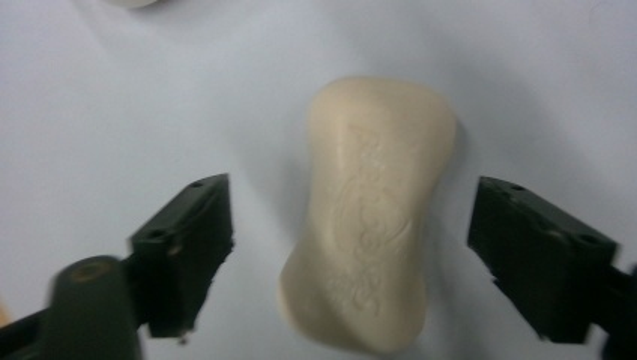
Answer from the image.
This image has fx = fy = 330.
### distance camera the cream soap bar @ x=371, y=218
10.1 centimeters

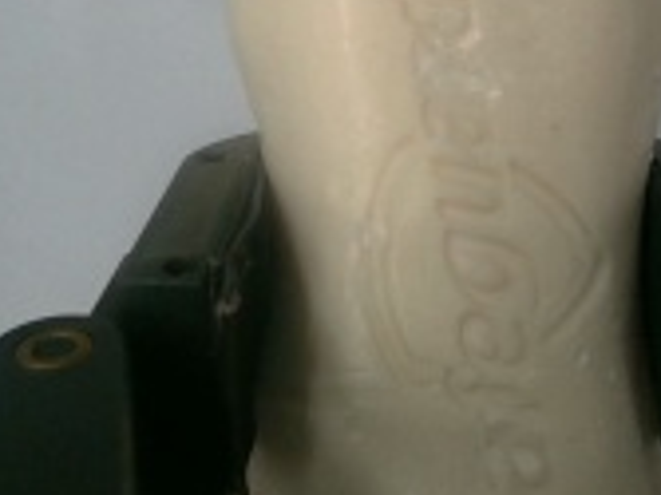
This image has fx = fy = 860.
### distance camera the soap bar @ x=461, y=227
7.1 centimeters

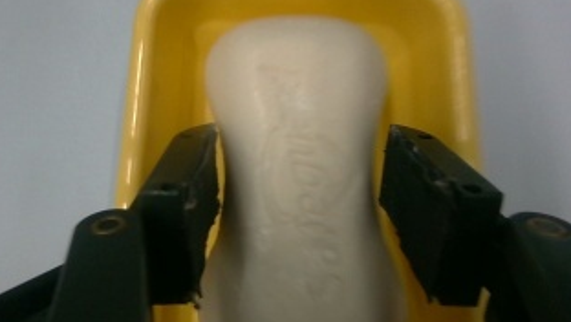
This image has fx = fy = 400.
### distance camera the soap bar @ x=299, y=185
7.9 centimeters

